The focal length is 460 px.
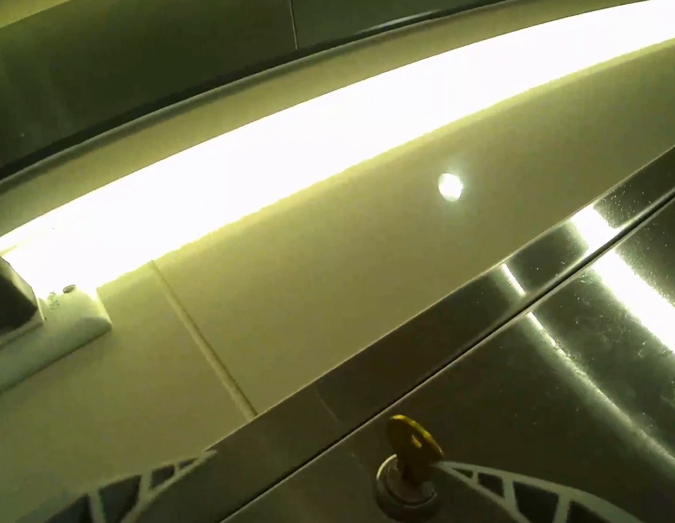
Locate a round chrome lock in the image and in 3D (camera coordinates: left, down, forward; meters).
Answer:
(406, 495), at (-0.021, 0.070, 0.128)

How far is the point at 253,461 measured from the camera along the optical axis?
5.64 inches

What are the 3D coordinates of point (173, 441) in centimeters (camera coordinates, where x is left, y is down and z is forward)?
(6.0, 6.4, 15.6)

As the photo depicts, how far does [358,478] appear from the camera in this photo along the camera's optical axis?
0.445 feet

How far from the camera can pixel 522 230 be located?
22.5 centimetres

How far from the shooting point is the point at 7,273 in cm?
19.6

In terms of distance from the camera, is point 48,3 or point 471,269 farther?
point 48,3

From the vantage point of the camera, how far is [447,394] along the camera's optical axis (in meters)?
0.16

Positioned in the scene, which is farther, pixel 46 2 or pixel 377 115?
pixel 46 2

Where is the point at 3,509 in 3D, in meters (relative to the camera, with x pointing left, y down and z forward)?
(0.123, 0.087, 0.139)

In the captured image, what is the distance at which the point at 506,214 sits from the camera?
0.24 m

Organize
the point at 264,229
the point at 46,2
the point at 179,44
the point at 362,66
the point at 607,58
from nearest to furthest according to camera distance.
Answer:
the point at 264,229, the point at 362,66, the point at 607,58, the point at 179,44, the point at 46,2

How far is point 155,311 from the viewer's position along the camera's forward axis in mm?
209

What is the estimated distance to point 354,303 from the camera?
0.655 feet

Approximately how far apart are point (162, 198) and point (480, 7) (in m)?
0.26

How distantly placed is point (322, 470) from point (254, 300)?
91 mm

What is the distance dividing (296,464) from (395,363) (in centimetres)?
5.3

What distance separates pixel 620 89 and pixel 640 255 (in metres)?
0.21

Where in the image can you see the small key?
(411, 446)
